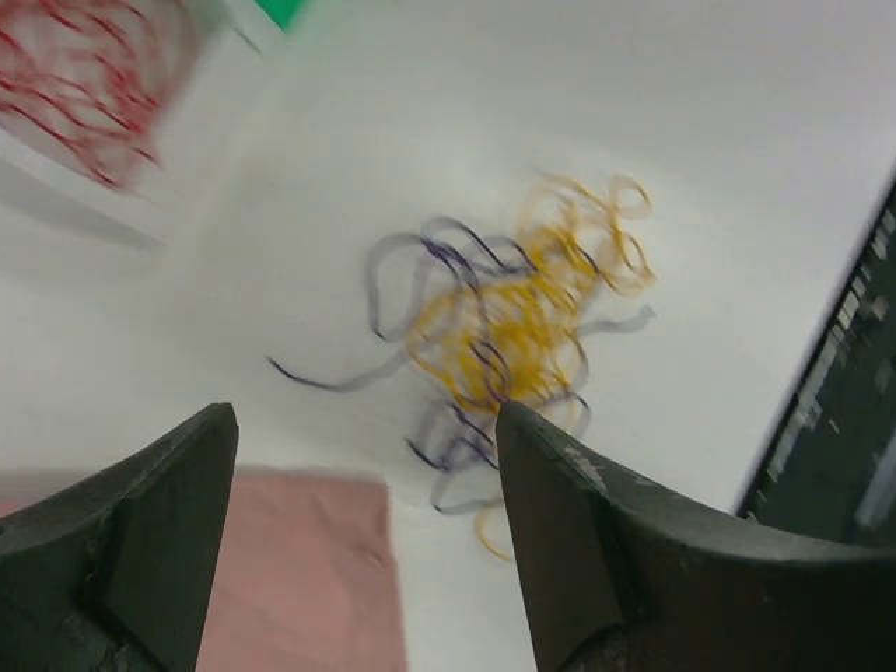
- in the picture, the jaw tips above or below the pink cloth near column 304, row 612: above
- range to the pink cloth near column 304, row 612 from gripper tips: 9.4 inches
